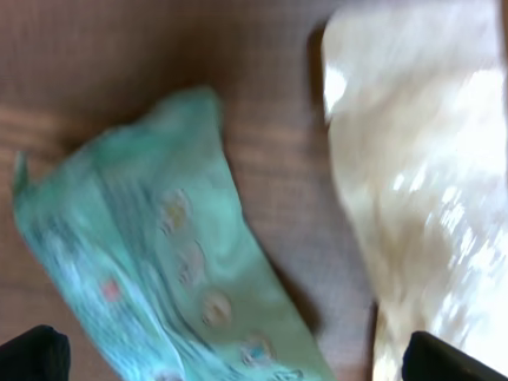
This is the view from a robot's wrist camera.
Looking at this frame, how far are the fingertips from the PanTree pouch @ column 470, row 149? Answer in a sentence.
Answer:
The distance from the fingertips to the PanTree pouch @ column 470, row 149 is 8.0 centimeters.
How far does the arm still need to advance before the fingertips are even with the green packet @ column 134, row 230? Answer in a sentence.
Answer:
The approach-axis offset between the TCP and the green packet is 2.9 centimeters.
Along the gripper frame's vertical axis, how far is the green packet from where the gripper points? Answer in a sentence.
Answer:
The up/down move of the end effector in its own frame that lines it up with the green packet is 1.8 centimeters up.
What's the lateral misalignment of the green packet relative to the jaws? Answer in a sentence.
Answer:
I need to move sideways to line up with the green packet, and the move is 2.8 centimeters to the left.
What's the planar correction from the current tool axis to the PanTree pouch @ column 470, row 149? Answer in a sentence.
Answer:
Aligning the claw with the PanTree pouch @ column 470, row 149 in the gripper frame takes 6.2 centimeters to the right and 4.4 centimeters up.
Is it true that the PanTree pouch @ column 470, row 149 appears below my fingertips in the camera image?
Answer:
No.
